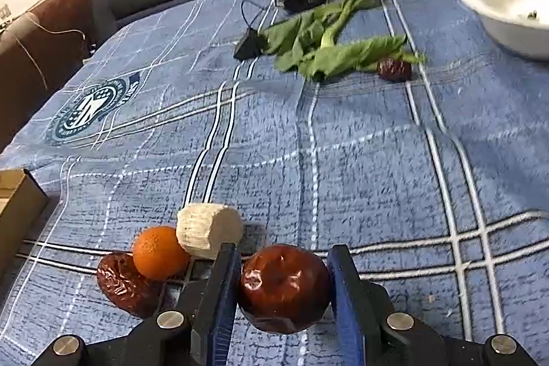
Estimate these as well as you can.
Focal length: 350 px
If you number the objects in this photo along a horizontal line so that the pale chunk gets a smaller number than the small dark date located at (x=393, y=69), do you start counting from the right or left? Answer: left
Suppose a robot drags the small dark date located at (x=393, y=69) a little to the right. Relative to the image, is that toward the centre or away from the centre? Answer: away from the centre
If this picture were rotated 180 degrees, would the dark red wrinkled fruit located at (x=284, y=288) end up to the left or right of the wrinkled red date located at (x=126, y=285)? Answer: left
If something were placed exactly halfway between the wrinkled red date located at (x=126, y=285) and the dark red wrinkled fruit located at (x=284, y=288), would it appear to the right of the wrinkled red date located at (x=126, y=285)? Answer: yes
